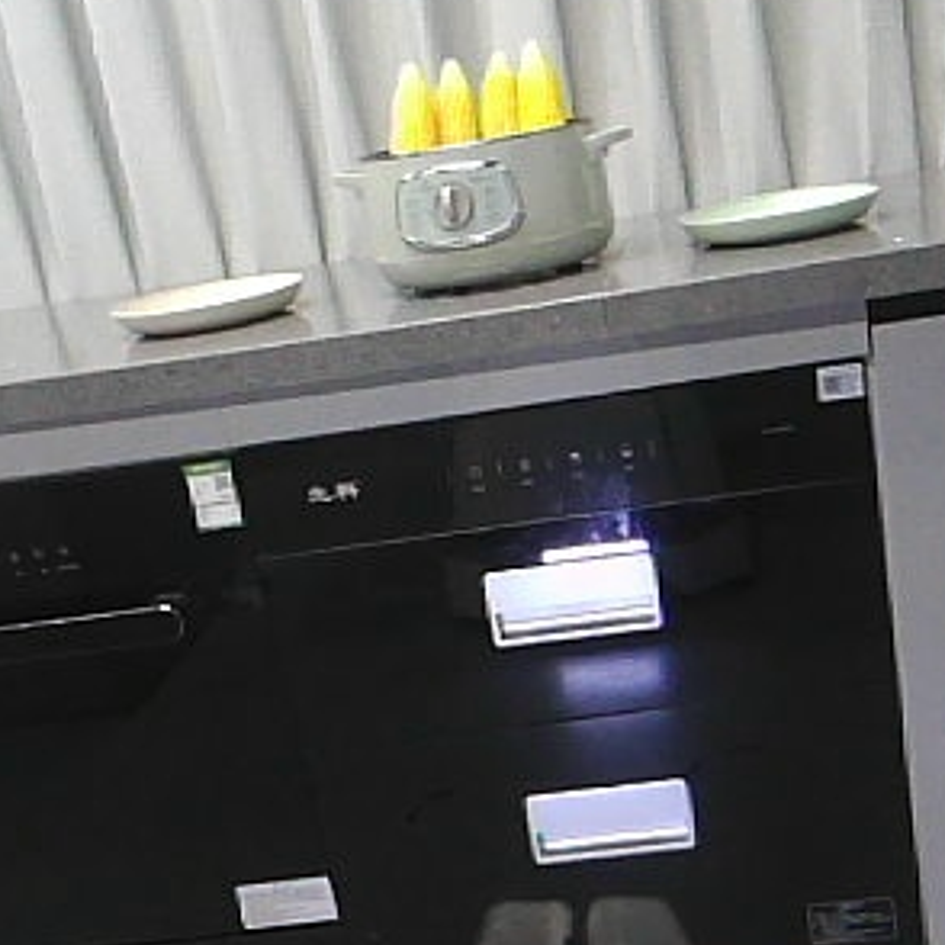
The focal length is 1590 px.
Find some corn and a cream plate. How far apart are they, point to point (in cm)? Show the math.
Corn: pixel (499, 104), depth ~ 162.4 cm
Cream plate: pixel (207, 300), depth ~ 167.0 cm
Difference across the image ~ 36.3 cm
Depth difference = 167.0 - 162.4 = 4.6 cm
Straight-line distance = sqrt(difference across the image**2 + depth difference**2) = sqrt(36.3**2 + 4.6**2) = 36.6 cm
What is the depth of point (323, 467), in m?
1.468
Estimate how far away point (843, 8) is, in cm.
188.2
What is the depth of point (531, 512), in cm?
147.2
